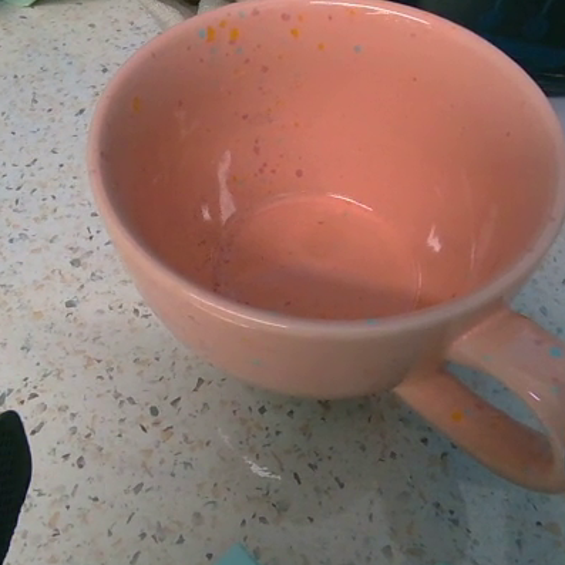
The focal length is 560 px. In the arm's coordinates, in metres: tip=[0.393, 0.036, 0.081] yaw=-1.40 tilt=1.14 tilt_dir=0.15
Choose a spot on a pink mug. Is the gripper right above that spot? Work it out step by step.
Pink mug: pixel (330, 199)
Going straight down, the gripper lands at: (288, 533)
Error right in the image ~ 0.015 m
Error up in the image ~ 0.106 m
Image right, in the arm's axes = (cos(yaw), sin(yaw)) = (cos(-1.40), sin(-1.40)) = (0.170, -0.985)
Image up, in the arm's axes = (-sin(yaw), cos(yaw)) = (0.985, 0.170)
Move = error right * image right + error up * image up = 0.015 * (0.170, -0.985) + 0.106 * (0.985, 0.170) = (0.107, 0.003) m
Target = tip + move = (0.393, 0.036) + (0.107, 0.003) = (0.500, 0.039) m
Distance to move = sqrt(0.107**2 + 0.003**2) = 0.107 m
Lined up (within 0.02 m)? 0.107 >= 0.02, so no
